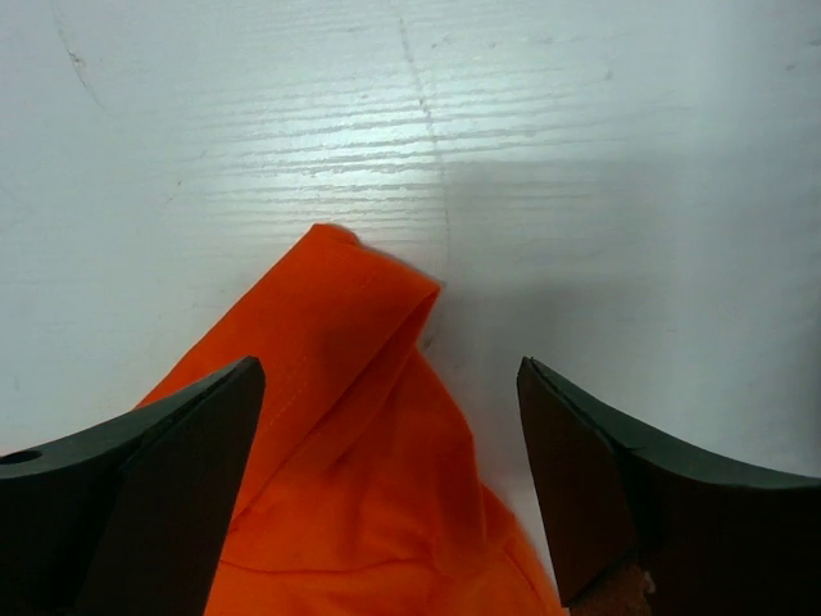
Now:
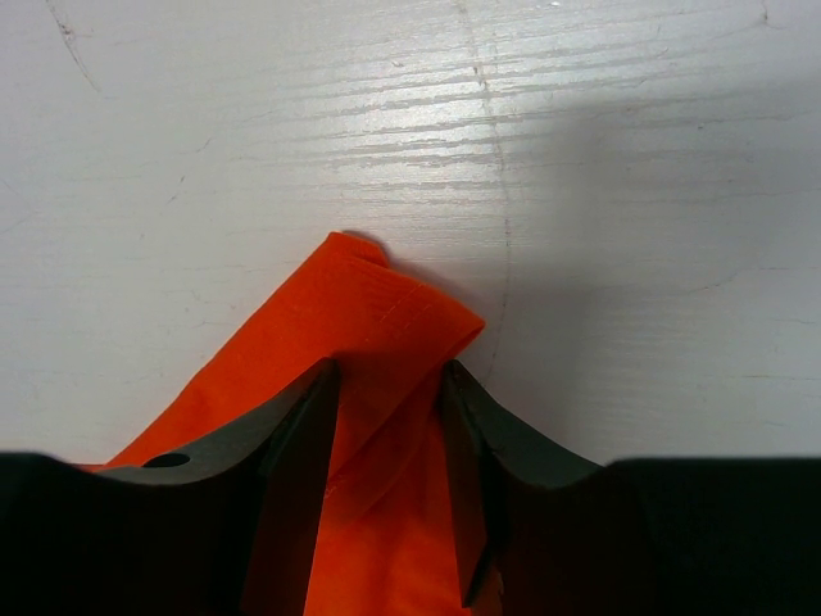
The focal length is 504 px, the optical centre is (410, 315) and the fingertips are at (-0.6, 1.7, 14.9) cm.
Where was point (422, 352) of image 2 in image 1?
[387, 313]
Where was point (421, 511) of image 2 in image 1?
[389, 451]
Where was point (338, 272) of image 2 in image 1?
[321, 255]
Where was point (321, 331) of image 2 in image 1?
[307, 303]
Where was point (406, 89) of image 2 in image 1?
[369, 114]
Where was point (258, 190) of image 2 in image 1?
[247, 192]
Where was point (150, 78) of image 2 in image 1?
[153, 101]
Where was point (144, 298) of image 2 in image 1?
[138, 287]
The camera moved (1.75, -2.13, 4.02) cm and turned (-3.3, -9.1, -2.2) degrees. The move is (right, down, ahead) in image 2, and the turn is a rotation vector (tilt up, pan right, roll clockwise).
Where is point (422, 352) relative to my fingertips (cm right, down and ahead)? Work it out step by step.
Match in image 1: (387, 313)
Lens distortion: small
Without the rotation = (387, 313) rotated by (3.3, 9.1, 2.2) degrees = (468, 284)
Shift in y = 284 - 352 = -68 px
Pixels from centre = 284 - 315 = -31 px
Depth = (focal length * move down - pixels from centre * move ahead) / shift = (504 * (-2.13) - (-31) * 4.02) / (-68) = (-1073.52 - (-124.62)) / (-68) = -948.9 / (-68) = 14.0 cm
Right of the camera = (x - centre x) * depth / focal length = (422 - 410) * 14.0 / 504 = 0.3 cm
Down from the camera = (y - centre y) * depth / focal length = (352 - 315) * 14.0 / 504 = 1.0 cm
Offset = (right, down, depth) - fingertips = (0.3, 1.0, 14.0) - (-0.6, 1.7, 14.9) = (0.9, -0.7, -0.9) cm
Between the fingers? maybe
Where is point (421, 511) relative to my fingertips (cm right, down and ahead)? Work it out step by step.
Match in image 1: (389, 451)
Lens distortion: small
Without the rotation = (389, 451) rotated by (3.3, 9.1, 2.2) degrees = (464, 422)
Shift in y = 422 - 511 = -89 px
Pixels from centre = 422 - 315 = 107 px
Depth = (focal length * move down - pixels from centre * move ahead) / shift = (504 * (-2.13) - 107 * 4.02) / (-89) = (-1073.52 - 430.14) / (-89) = -1503.66 / (-89) = 16.9 cm
Right of the camera = (x - centre x) * depth / focal length = (421 - 410) * 16.9 / 504 = 0.4 cm
Down from the camera = (y - centre y) * depth / focal length = (511 - 315) * 16.9 / 504 = 6.6 cm
Offset = (right, down, depth) - fingertips = (0.4, 6.6, 16.9) - (-0.6, 1.7, 14.9) = (1.0, 4.9, 2.0) cm
Between the fingers? no
